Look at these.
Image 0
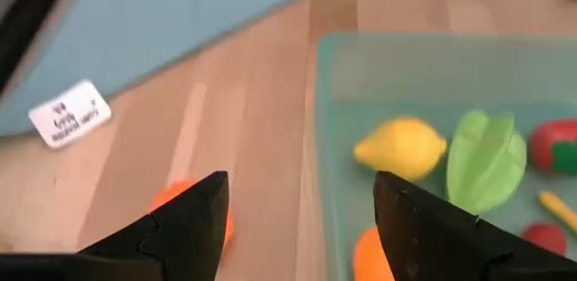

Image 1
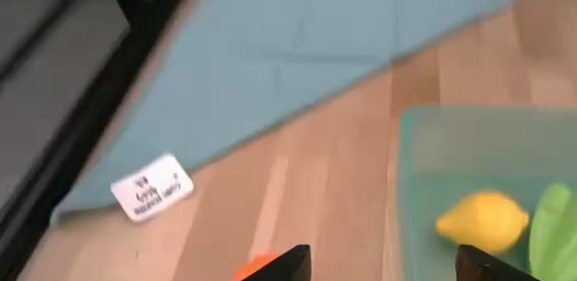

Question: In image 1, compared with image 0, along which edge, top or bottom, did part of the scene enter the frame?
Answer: top

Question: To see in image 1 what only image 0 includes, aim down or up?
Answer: down

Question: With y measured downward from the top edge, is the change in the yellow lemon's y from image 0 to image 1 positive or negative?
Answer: positive

